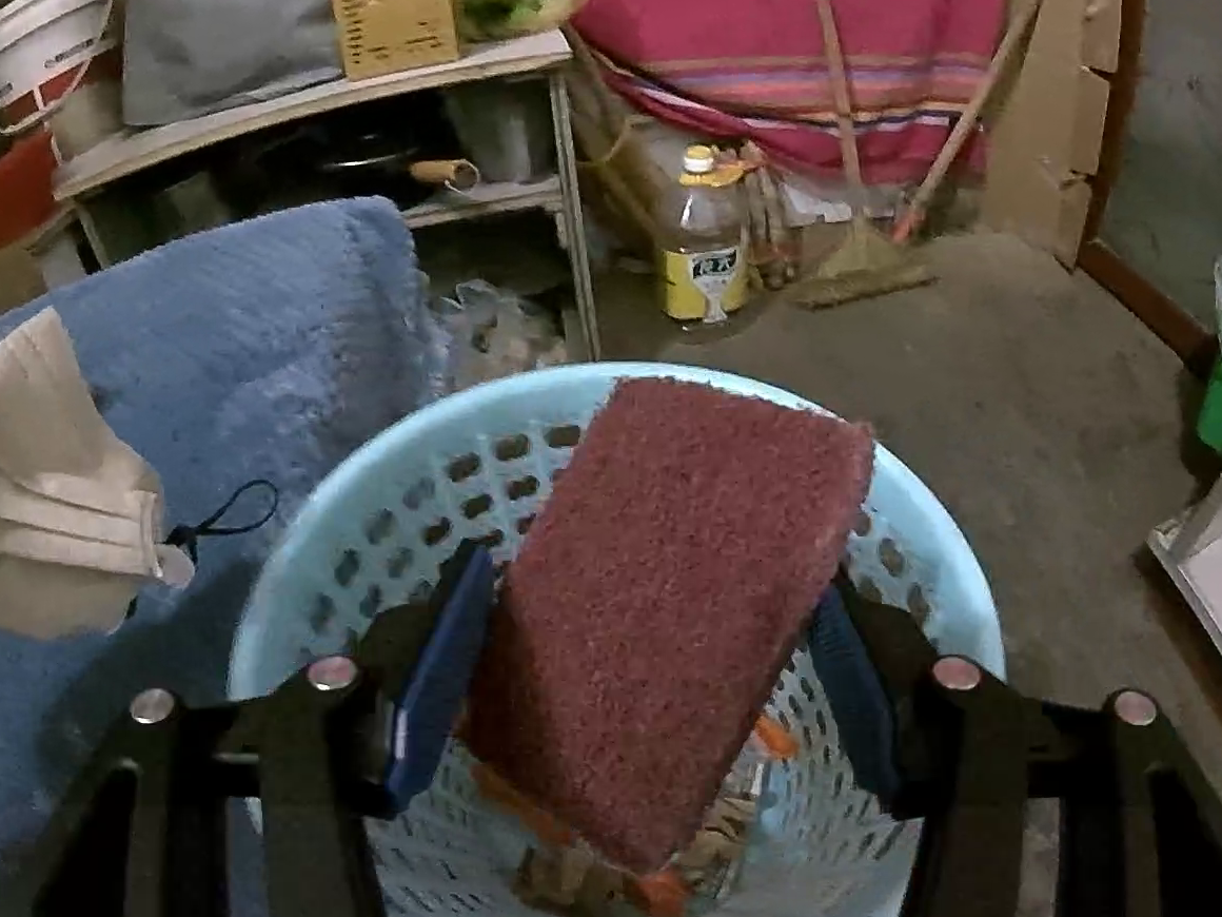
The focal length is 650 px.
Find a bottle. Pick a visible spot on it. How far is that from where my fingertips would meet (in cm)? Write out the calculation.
Where the fingertips would meet: pixel (645, 556), depth: about 12.9 cm
Bottle: pixel (704, 257), depth: about 103.9 cm
Ahead = object depth - fingertip depth = 103.9 - 12.9 = 91.0 cm
Right of the fingertips: about 10.3 cm
Down from the fingertips: about -23.0 cm
Distance = sqrt(ahead^2 + right^2 + down^2) = sqrt(91.0^2 + 10.3^2 + (-23.0)^2) = 94.4 cm
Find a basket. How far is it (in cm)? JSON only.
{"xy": [465, 467], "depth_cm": 26.9}
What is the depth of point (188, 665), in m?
0.164
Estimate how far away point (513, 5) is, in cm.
77.9
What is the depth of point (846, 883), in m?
0.146
